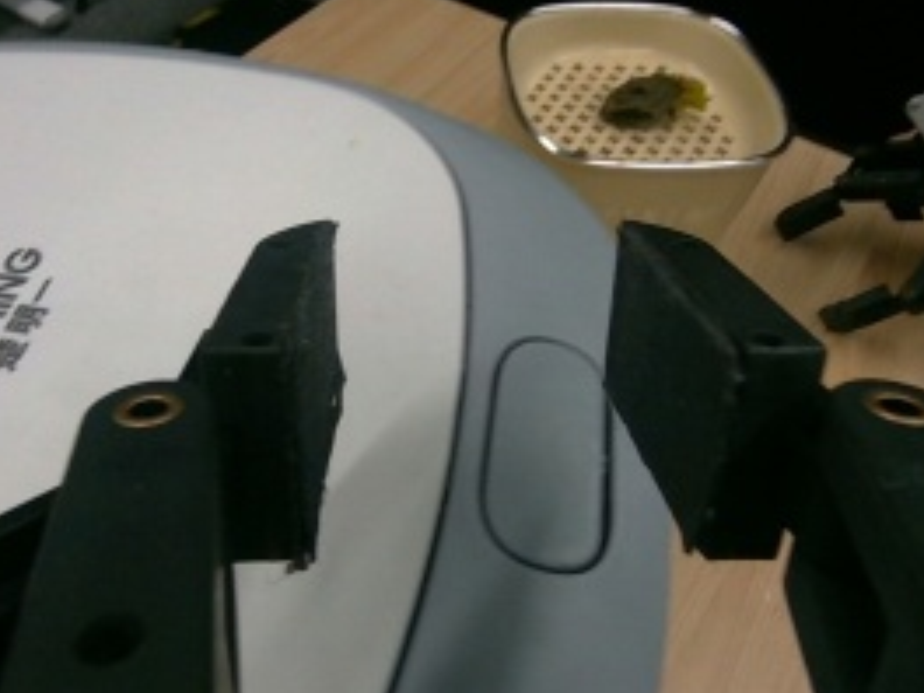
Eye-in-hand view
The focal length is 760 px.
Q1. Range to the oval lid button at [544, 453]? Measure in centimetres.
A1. Maybe 12.2 centimetres.

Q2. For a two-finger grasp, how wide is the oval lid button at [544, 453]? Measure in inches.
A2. 0.8 inches, roughly.

